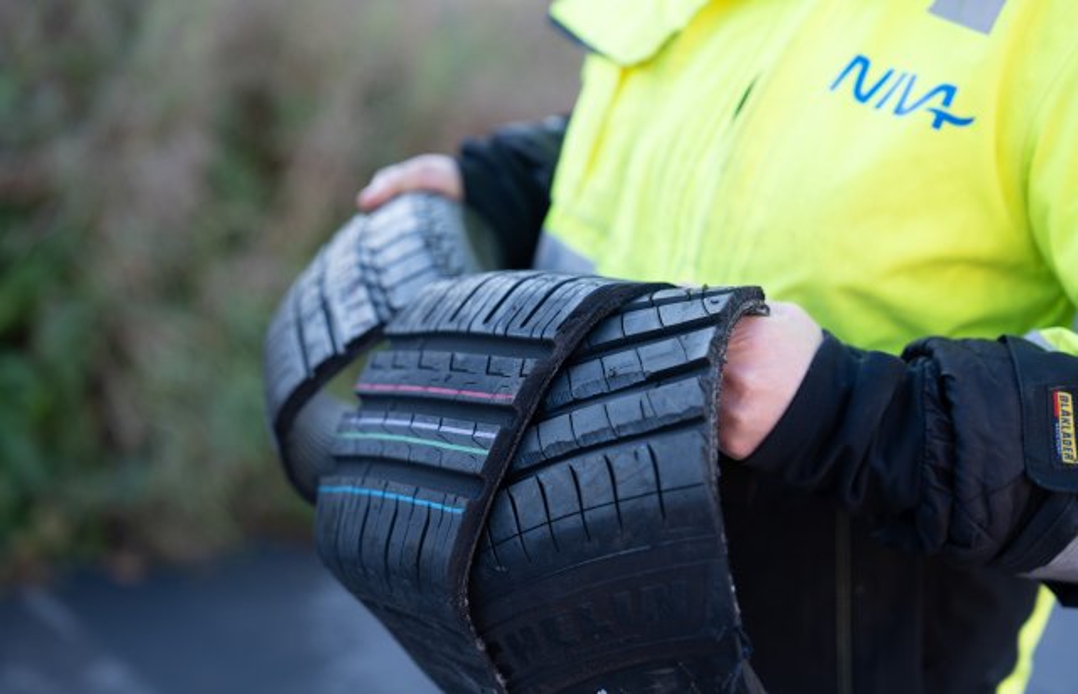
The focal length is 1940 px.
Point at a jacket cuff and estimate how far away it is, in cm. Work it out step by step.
Position in the image: (809, 410)
Edges: (770, 470), (848, 347)
Apparent size = sqrt((848 - 770)^2 + (470 - 347)^2) = 146 px
Physical size ≈ 9.0 cm
Depth = focal length * physical size / apparent size = 1940 * 9.0 / 146 = 119.6 cm
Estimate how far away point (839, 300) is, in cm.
130.8
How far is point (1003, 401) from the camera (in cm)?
120.1
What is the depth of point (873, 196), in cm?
127.1
